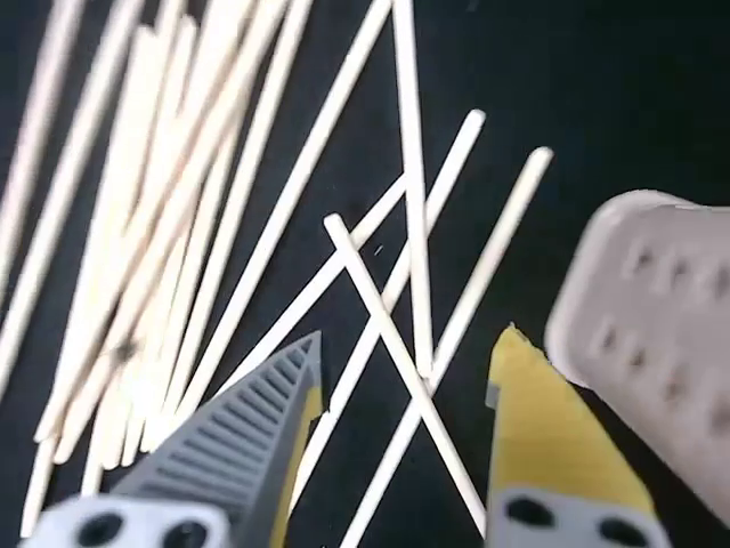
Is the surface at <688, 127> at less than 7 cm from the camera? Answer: no
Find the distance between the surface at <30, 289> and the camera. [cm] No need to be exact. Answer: 18 cm
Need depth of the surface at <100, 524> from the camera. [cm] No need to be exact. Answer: 7 cm
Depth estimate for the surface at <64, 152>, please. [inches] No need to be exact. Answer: 7 in
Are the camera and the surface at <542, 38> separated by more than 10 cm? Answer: yes
